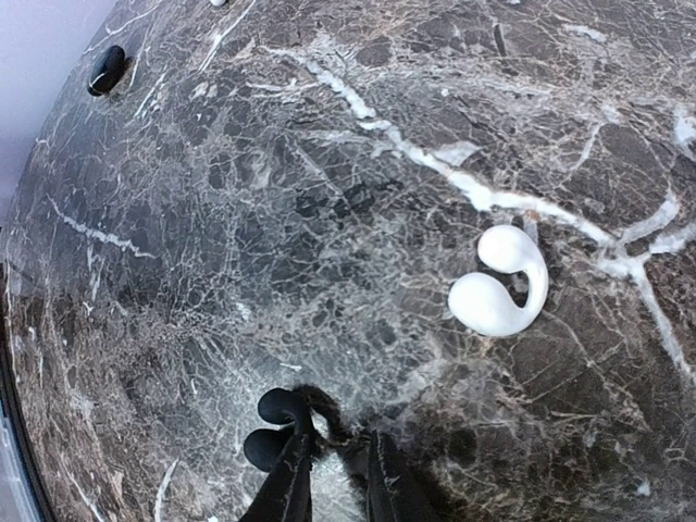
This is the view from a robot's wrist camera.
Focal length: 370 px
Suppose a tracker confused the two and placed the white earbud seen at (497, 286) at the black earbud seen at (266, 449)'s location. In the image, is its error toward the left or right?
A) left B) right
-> A
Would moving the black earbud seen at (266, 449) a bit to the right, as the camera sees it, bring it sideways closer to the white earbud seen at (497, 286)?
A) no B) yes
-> B
